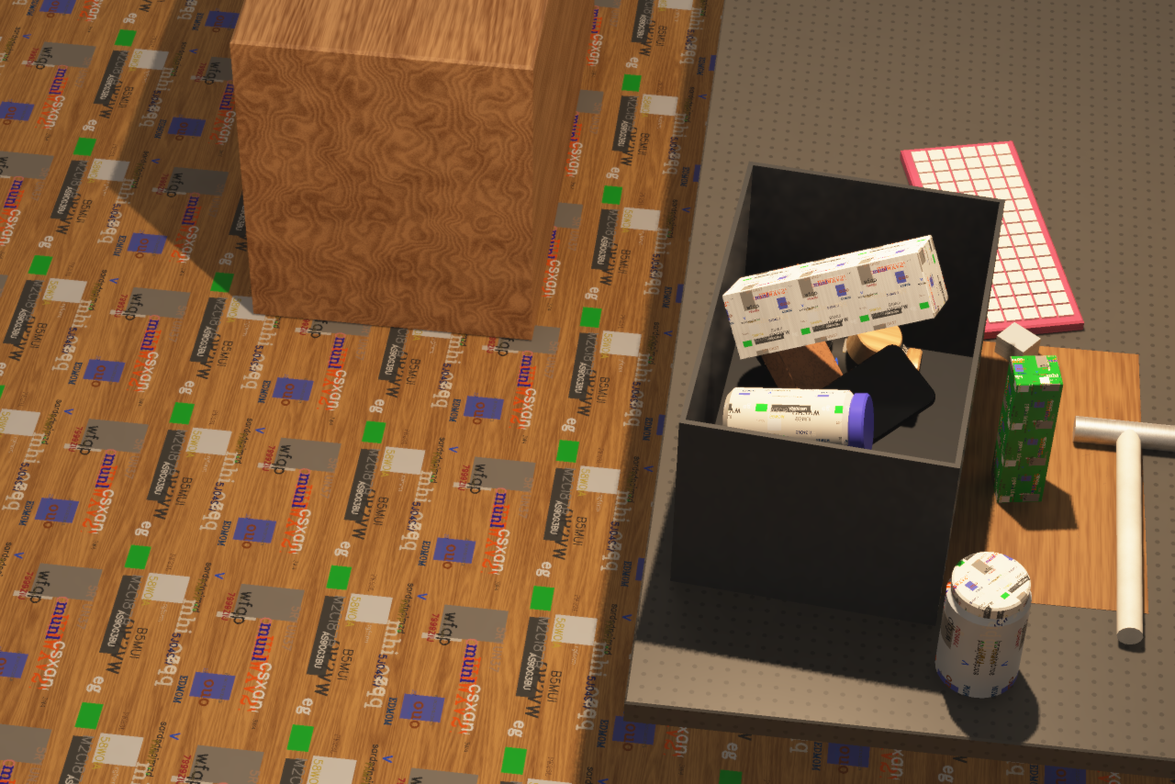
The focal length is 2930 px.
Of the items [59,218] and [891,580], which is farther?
[59,218]

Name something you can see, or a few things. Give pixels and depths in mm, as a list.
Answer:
- block (1016, 342): 3060 mm
- jar (983, 624): 2673 mm

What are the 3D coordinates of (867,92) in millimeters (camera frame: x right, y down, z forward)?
(325, -347, 3388)

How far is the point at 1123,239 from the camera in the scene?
10.548 feet

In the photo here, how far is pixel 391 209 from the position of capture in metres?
4.02

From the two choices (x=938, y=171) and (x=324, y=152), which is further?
(x=324, y=152)

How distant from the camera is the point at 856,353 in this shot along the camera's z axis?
2.95 metres

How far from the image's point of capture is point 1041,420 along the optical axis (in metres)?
2.85

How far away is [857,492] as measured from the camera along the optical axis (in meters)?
2.71

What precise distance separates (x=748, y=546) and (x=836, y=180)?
404 mm

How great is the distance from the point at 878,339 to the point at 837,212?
13.9 cm

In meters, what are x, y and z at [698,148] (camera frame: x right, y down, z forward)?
(0.169, -0.373, 4.478)

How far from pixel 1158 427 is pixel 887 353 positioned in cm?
31.4

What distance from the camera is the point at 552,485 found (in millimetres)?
3972

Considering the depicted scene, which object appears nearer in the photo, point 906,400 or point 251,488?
point 906,400

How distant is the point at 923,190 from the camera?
2931 millimetres

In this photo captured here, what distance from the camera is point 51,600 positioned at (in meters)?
3.81

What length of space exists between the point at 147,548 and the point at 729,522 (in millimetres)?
1320
